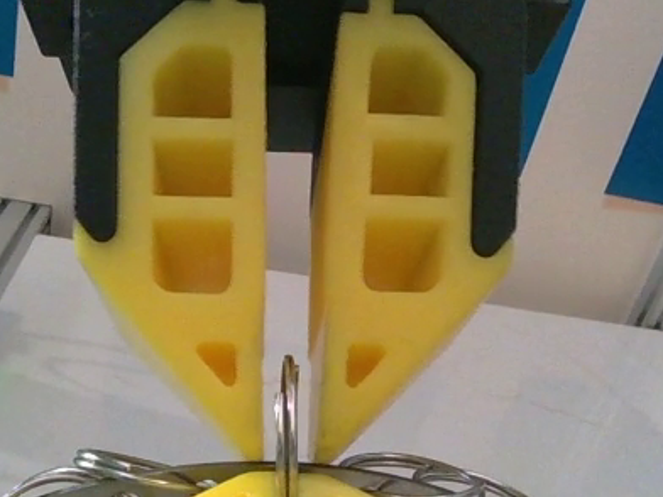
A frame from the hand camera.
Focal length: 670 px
**Question:** What is the direct line distance between the point at column 212, row 188 and the point at column 538, row 338 (cm)? Round it. Write numbers in words.
**Answer:** sixty-four centimetres

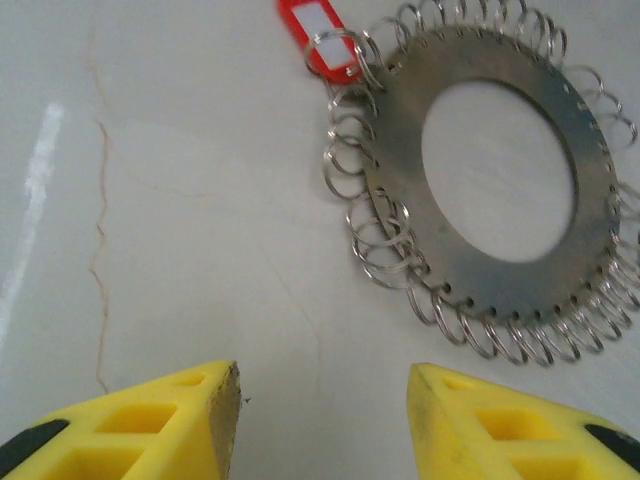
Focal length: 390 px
**Question:** What is the direct line distance between the point at column 256, row 206 and the point at column 411, row 311 (cm)? Round it. Write numbers in words.
**Answer:** seven centimetres

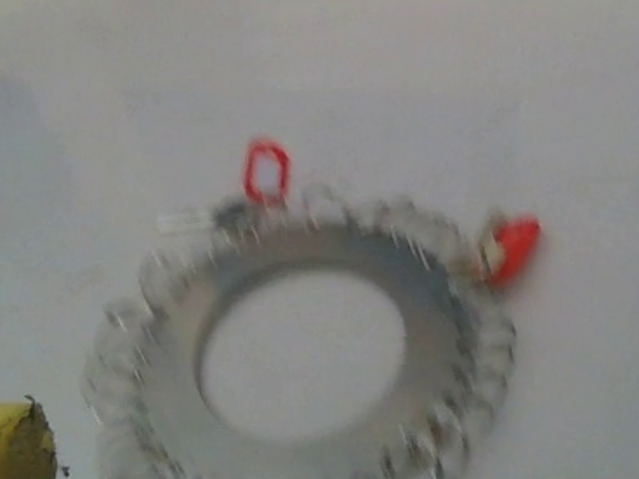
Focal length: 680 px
**Question:** What is the direct line distance between the point at column 351, row 68 and the point at column 25, row 96 (cm)? Round it. Write numbers in words.
**Answer:** twenty-three centimetres

